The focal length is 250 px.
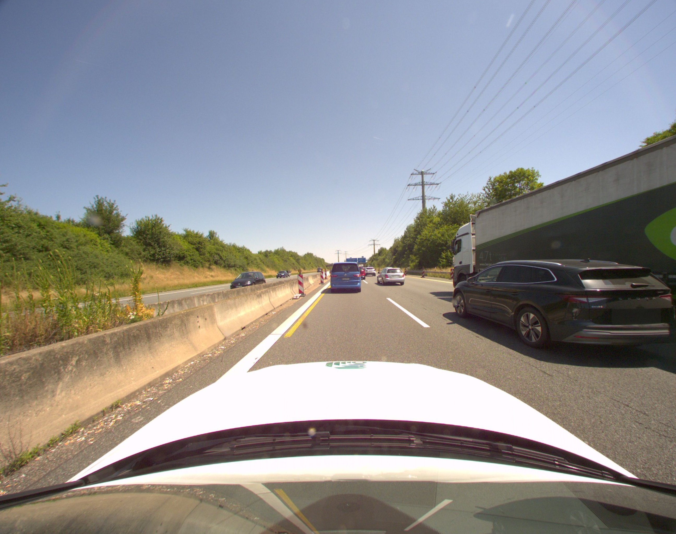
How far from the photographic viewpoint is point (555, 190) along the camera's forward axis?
7.44m

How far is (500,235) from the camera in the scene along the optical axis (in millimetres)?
10127

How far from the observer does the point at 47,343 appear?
286cm

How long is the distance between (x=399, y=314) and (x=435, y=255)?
3759 cm

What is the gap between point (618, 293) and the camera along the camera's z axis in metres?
3.75

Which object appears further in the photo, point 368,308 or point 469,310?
point 368,308

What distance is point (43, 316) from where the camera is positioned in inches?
120

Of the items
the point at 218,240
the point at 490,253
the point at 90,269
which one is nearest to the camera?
the point at 490,253

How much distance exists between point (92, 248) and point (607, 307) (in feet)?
128

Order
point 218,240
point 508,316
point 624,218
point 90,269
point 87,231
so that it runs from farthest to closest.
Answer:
point 218,240 > point 87,231 > point 90,269 > point 624,218 > point 508,316

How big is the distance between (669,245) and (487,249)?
6.11 metres

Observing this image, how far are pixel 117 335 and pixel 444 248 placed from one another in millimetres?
42759

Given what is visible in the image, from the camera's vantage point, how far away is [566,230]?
715 centimetres

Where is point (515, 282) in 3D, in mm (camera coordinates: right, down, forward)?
(3559, 347, 5203)

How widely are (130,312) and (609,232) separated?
9937mm

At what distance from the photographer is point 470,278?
6450 millimetres

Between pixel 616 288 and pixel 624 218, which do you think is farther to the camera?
pixel 624 218

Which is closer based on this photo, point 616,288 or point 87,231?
point 616,288

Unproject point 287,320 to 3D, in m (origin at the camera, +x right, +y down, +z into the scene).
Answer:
(-1.66, 1.61, 7.55)

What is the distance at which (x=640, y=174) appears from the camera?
17.5ft

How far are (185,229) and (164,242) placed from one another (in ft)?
37.2

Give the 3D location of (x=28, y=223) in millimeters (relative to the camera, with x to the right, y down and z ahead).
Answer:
(-27501, -3646, 22156)

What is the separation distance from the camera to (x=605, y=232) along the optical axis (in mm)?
6080
